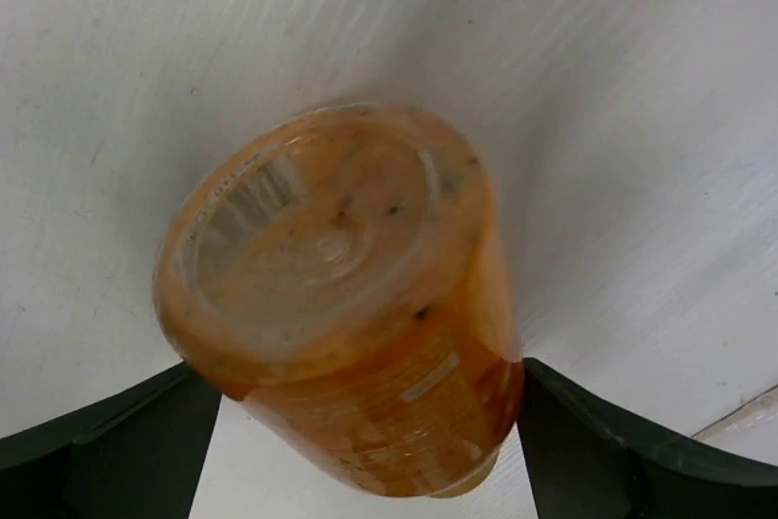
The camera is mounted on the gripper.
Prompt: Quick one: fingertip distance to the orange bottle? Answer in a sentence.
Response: The gap between the jaw tips and the orange bottle is about 6.1 centimetres.

